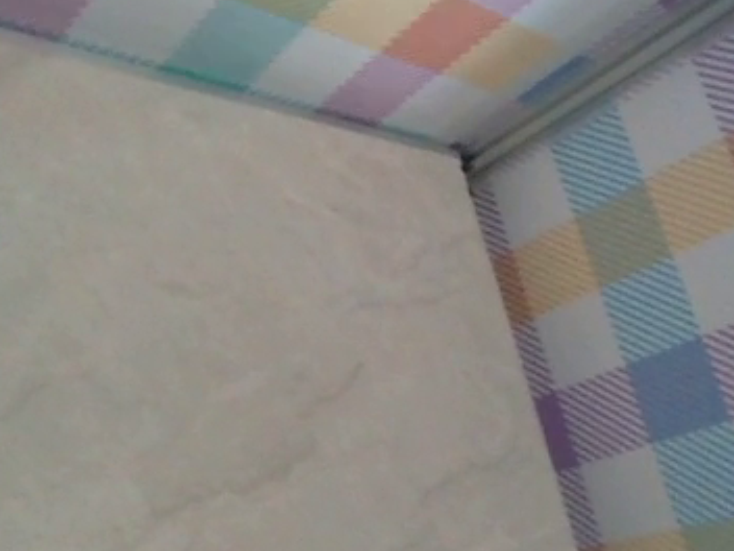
Does the camera see the point at column 51, row 491 from a shorter distance than the point at column 503, row 389? Return a boolean. Answer: true
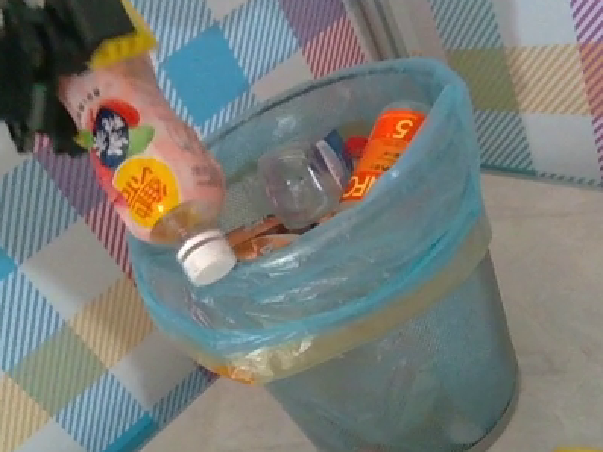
Does the camera see the point at column 101, row 135 from a shorter distance than the point at column 394, row 143? Return a boolean. Answer: true
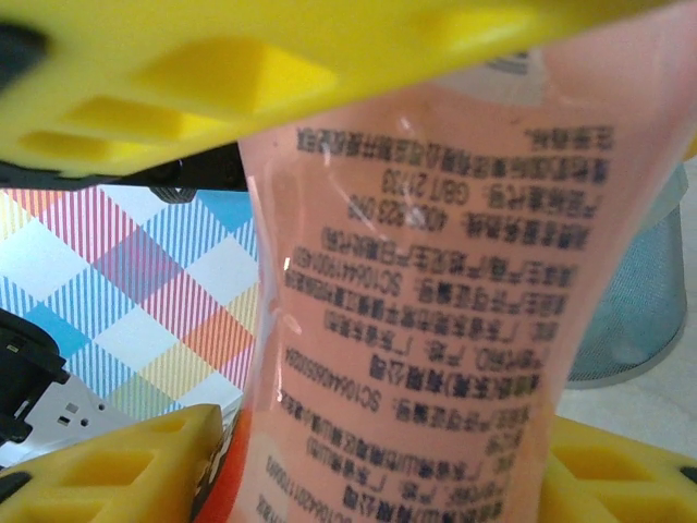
Does the camera see the point at column 243, row 228 from a shorter distance than the point at column 647, row 307? Return a boolean. Answer: false
